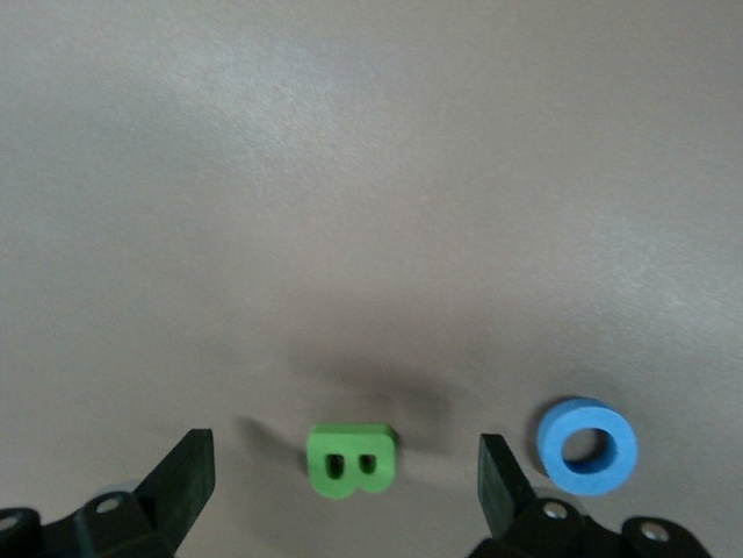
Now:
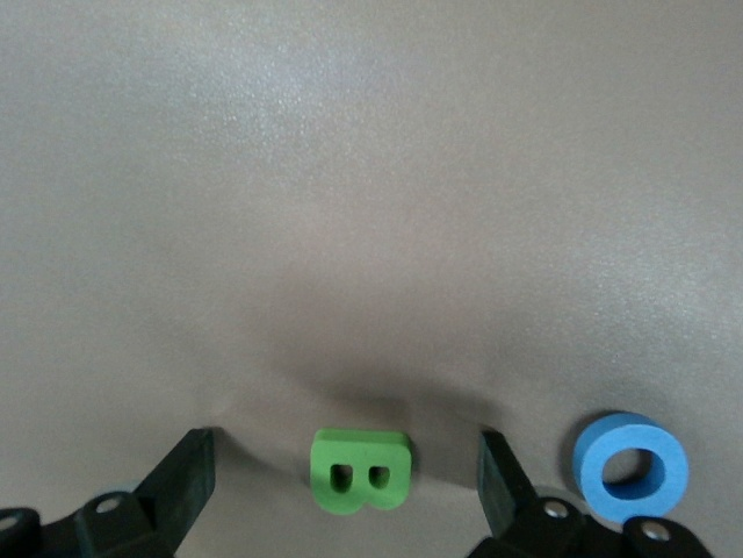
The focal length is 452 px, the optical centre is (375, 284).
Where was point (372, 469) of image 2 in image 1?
[361, 457]
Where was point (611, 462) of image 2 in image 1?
[569, 441]
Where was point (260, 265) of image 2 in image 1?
[257, 283]
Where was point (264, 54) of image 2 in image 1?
[252, 103]
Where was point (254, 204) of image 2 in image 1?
[249, 230]
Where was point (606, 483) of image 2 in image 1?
[566, 460]
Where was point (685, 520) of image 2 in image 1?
[640, 490]
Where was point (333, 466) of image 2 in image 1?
[327, 456]
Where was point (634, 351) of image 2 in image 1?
[585, 343]
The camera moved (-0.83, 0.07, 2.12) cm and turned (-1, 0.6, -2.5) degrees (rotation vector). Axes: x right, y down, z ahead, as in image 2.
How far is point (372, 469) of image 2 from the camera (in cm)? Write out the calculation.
Same point in image 1: (361, 457)
Lens distortion: small
Without the rotation = (361, 457) rotated by (1, -0.6, 2.5) degrees = (349, 447)
Shift in x = 349 - 372 = -23 px
Pixels from centre = 349 - 375 = -26 px
Depth = (focal length * move right - pixels from centre * move ahead) / shift = (452 * (-0.83) - (-26) * 2.12) / (-23) = (-375.16 - (-55.12)) / (-23) = -320.04 / (-23) = 13.9 cm
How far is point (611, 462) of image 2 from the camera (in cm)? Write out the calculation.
Same point in image 1: (569, 441)
Lens distortion: small
Without the rotation = (569, 441) rotated by (1, -0.6, 2.5) degrees = (556, 440)
Shift in x = 556 - 611 = -55 px
Pixels from centre = 556 - 375 = 181 px
Depth = (focal length * move right - pixels from centre * move ahead) / shift = (452 * (-0.83) - 181 * 2.12) / (-55) = (-375.16 - 383.72) / (-55) = -758.88 / (-55) = 13.8 cm
